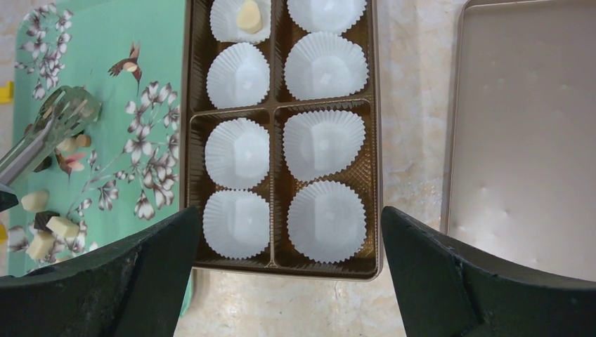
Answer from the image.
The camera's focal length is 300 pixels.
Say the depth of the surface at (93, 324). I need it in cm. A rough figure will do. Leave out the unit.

7

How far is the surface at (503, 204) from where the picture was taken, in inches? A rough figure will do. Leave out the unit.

11

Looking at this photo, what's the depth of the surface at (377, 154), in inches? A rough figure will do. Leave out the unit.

10

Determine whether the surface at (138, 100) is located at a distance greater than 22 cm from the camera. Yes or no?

Yes.

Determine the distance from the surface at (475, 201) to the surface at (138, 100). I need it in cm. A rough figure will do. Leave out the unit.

42

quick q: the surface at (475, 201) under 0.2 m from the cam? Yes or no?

No.

